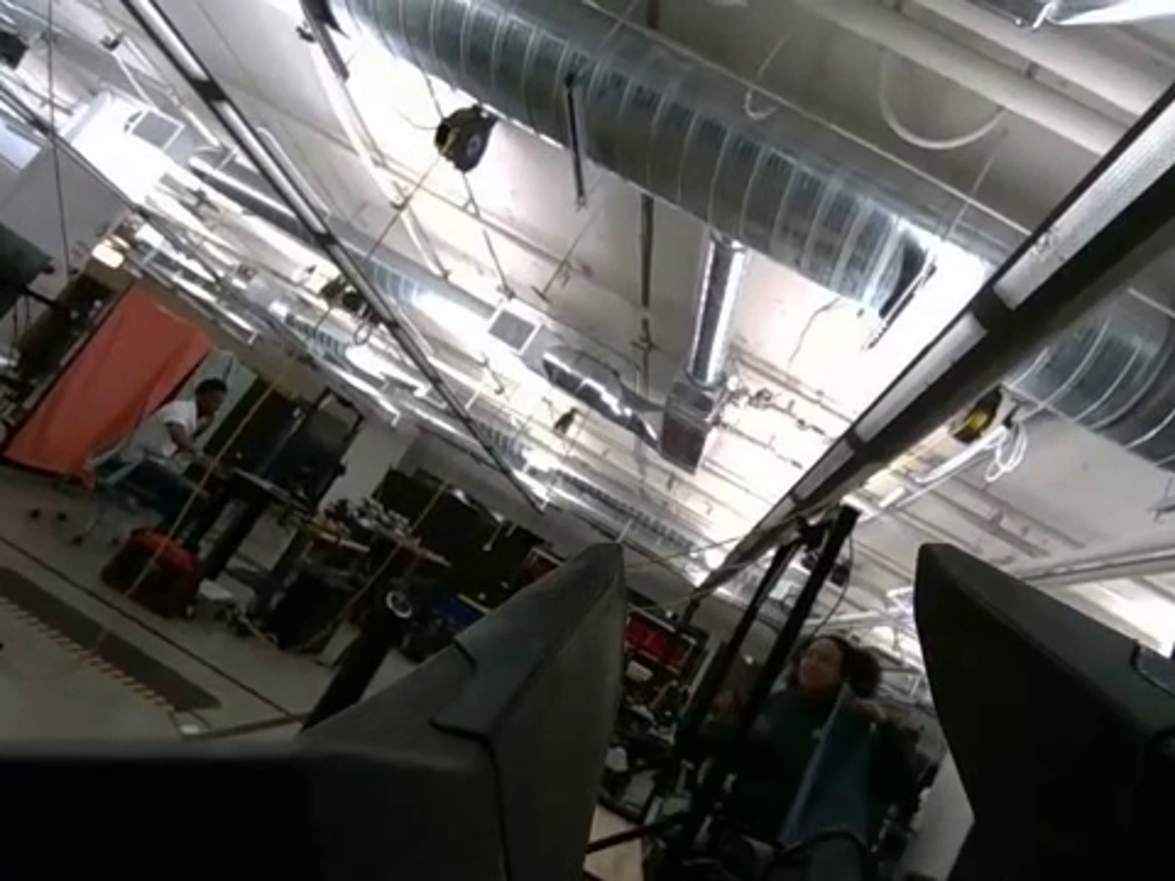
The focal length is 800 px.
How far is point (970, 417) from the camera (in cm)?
344.7
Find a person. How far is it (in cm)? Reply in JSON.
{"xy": [177, 429], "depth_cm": 522.2}
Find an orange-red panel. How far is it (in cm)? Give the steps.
Location: (101, 380)
Endpoints: (47, 473), (174, 311)
Apparent size = sqrt((174 - 47)**2 + (473 - 311)**2) = 206 px
True size ~ 129.1 cm
Depth = focal length * true size / apparent size = 800 * 129.1 / 206 = 501.4 cm
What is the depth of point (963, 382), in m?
2.040
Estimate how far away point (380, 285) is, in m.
5.473
